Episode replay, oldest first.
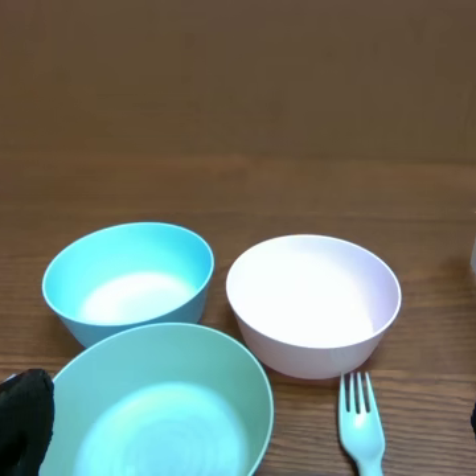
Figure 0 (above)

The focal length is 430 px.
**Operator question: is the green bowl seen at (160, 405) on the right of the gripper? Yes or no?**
No

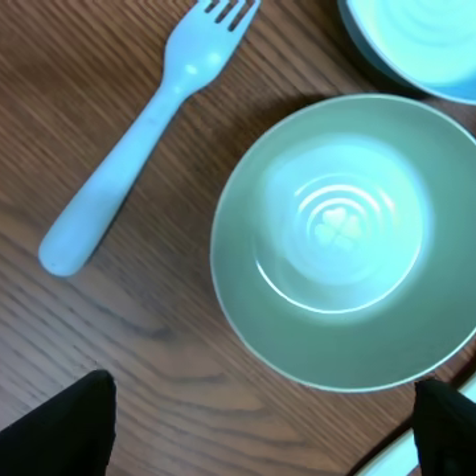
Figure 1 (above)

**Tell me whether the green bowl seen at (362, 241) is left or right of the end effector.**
Right

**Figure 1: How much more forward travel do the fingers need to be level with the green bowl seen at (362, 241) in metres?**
0.120 m

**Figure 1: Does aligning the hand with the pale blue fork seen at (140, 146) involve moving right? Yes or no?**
No

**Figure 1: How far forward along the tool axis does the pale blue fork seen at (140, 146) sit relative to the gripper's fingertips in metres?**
0.122 m

